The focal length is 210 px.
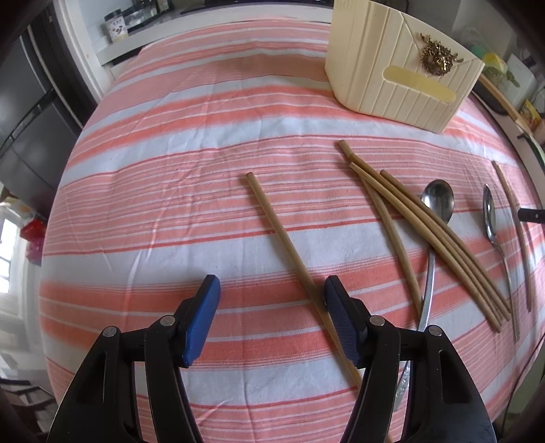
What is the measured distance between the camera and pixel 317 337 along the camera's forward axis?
0.358 feet

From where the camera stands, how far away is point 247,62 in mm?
224

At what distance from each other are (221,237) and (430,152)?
22.1 cm

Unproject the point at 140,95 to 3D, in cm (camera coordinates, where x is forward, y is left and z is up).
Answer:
(20.6, 17.7, 17.8)

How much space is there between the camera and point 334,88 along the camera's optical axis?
18.9cm

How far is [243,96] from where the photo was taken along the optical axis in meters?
0.19

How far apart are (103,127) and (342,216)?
0.29 meters

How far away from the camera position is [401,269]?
0.407ft

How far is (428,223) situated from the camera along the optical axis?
0.13 m

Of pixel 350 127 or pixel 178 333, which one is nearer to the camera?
pixel 178 333

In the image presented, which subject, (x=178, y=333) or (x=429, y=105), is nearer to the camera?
(x=178, y=333)

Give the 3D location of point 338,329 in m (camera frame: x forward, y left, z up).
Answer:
(0.090, -0.033, -0.050)

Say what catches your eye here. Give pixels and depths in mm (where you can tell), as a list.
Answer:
- spoon (437,201): 130 mm
- cream holder box (399,69): 125 mm
- single chopstick (287,245): 131 mm
- jar (116,26)

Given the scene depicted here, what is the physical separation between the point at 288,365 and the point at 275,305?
3.8 cm

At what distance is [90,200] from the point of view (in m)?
0.14

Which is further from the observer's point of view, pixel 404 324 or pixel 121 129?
pixel 121 129

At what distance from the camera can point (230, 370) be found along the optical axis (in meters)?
0.10

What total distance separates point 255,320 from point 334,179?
11.2 cm
